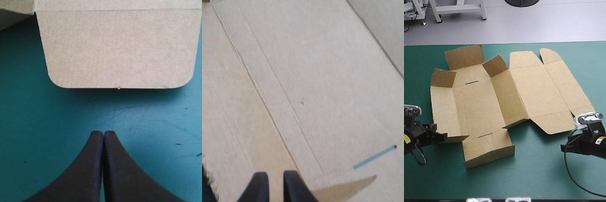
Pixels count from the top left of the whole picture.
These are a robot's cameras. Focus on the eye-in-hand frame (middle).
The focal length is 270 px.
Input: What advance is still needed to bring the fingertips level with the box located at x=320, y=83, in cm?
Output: 22.8
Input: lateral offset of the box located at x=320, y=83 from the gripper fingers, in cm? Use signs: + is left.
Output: -5.8
